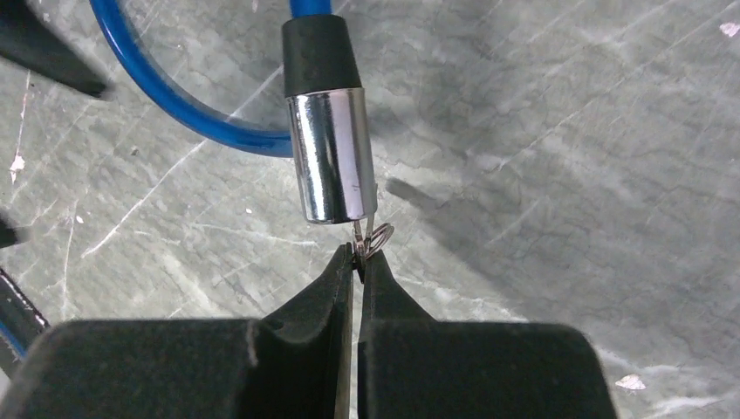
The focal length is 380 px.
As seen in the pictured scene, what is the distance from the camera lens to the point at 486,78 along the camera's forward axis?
0.153m

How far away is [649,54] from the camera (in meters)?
0.130

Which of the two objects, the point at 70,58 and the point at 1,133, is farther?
the point at 1,133

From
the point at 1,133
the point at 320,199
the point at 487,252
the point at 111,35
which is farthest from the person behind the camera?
the point at 1,133

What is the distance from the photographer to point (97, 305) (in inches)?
12.13

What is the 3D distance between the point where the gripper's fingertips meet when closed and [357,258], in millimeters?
20

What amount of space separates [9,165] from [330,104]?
0.362 metres

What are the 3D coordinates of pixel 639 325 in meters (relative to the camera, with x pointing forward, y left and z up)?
(0.149, -0.105, -0.047)

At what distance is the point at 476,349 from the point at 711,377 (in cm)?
17.2

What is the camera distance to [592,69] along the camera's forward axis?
0.452 ft

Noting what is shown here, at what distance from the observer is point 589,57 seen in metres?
0.137

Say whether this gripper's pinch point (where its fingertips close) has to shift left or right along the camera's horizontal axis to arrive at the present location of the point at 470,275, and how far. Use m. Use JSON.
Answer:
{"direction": "right", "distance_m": 0.049}

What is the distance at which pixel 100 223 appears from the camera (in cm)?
28.1

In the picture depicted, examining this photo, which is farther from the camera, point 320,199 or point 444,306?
point 444,306

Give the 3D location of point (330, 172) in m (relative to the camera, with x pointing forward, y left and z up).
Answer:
(0.112, 0.014, 0.010)

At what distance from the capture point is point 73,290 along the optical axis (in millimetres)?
317

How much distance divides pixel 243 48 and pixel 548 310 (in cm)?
19.5

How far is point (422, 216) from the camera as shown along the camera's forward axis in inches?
6.95

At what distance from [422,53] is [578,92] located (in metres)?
0.063

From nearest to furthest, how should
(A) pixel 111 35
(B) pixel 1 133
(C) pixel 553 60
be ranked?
(C) pixel 553 60
(A) pixel 111 35
(B) pixel 1 133

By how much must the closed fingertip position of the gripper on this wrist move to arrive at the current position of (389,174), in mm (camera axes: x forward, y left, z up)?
(29, -12, 34)

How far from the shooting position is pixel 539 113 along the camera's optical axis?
0.484 feet

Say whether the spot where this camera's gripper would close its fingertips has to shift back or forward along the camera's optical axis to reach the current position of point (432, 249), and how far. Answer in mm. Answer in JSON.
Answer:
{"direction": "forward", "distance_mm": 29}

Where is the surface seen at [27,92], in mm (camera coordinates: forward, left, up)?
(283, 263, 87)

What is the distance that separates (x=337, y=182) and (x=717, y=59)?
0.131 meters

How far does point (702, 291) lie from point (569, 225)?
0.051 m
